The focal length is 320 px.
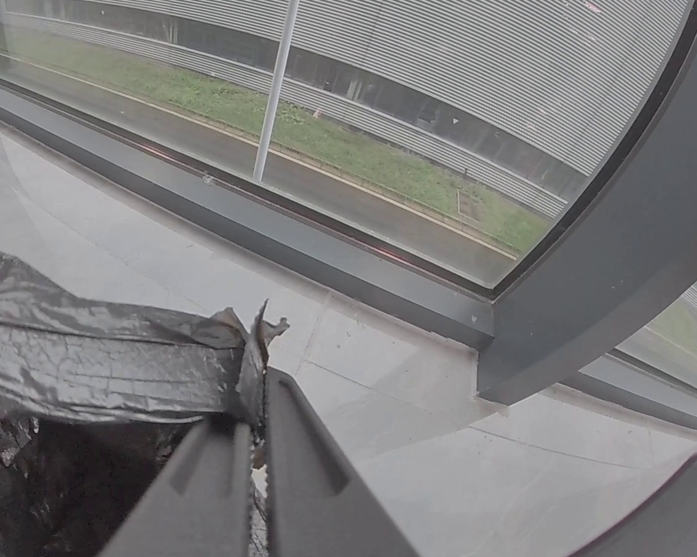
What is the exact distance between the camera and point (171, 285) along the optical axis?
1.309ft

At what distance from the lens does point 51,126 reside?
0.385 metres

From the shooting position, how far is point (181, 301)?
1.303ft

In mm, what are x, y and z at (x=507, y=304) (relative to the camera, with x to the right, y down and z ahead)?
(248, 47, 512)

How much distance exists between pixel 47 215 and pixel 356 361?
52.1 cm

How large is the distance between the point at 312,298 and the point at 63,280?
364 millimetres

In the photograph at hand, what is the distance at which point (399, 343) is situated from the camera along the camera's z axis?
495mm

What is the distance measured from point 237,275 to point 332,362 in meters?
0.180

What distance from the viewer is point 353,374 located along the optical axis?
0.442 meters

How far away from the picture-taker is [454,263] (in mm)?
526

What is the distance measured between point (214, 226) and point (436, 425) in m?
0.426

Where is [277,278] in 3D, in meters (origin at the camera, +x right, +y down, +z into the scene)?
(-0.103, 0.002, 0.474)

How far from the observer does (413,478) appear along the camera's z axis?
1.308 feet

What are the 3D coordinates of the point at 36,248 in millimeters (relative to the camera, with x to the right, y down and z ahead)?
(-443, -19, 325)

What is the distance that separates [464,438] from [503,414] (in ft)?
0.285

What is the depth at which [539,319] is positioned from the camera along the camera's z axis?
0.433 m

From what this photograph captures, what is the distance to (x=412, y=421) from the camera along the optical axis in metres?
0.439

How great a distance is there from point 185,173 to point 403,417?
0.484 metres
